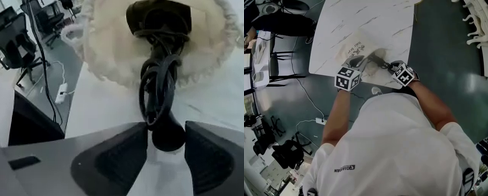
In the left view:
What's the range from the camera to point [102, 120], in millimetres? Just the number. 174
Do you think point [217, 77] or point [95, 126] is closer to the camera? point [217, 77]
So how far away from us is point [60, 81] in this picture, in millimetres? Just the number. 1789
